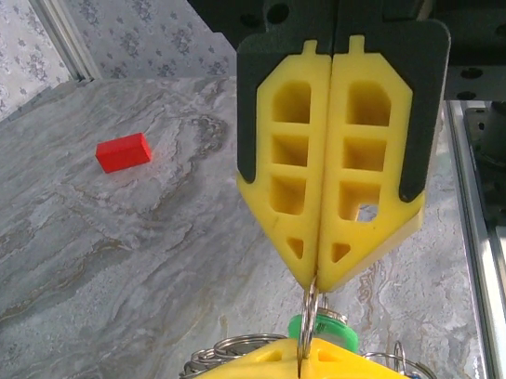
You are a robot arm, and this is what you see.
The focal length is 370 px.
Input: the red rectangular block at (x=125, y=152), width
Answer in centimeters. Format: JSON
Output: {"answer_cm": 3.8}
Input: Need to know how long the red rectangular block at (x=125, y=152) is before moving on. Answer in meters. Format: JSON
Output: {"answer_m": 0.064}
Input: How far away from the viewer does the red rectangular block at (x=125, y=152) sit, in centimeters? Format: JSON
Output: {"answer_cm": 46.4}
